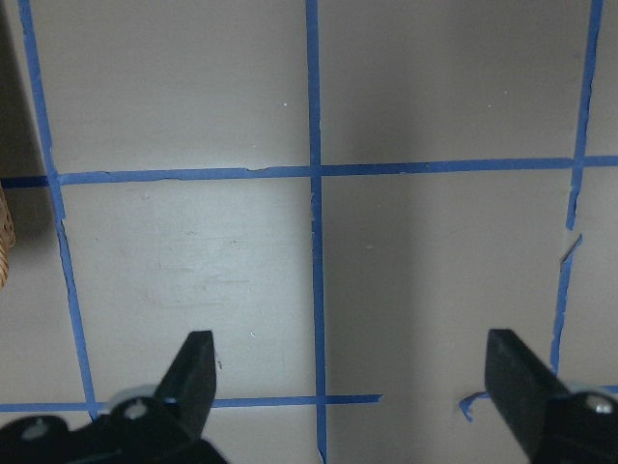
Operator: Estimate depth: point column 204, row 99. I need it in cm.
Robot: 39.8
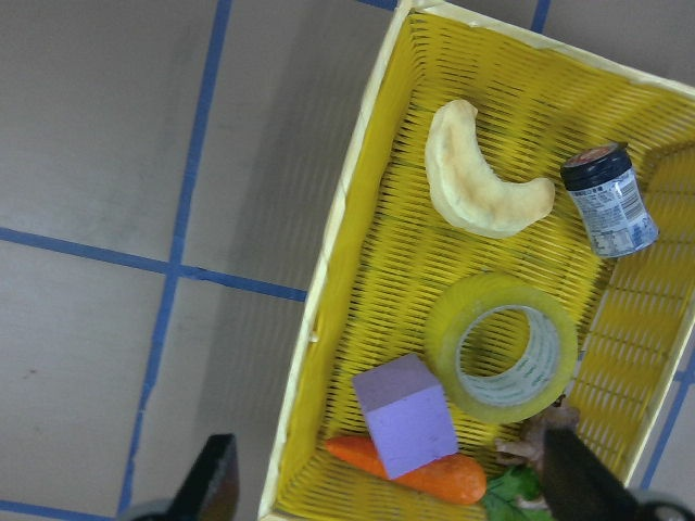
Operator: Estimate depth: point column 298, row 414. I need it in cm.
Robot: 37.3
